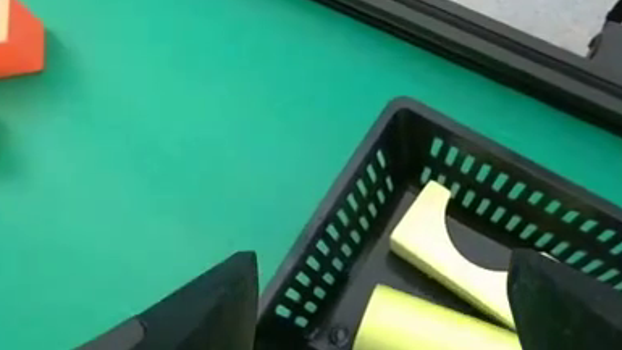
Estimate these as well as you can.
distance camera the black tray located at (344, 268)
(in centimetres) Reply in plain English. In camera coordinates, the black tray located at (344, 268) has a depth of 22.3 centimeters.
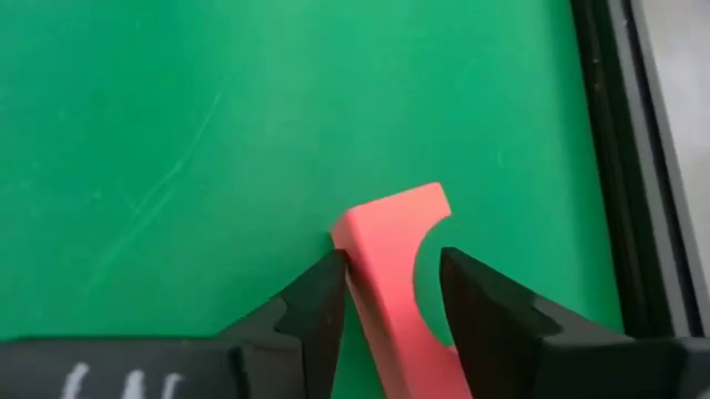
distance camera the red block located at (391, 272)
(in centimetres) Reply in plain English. In camera coordinates, the red block located at (391, 272) has a depth of 9.5 centimeters.
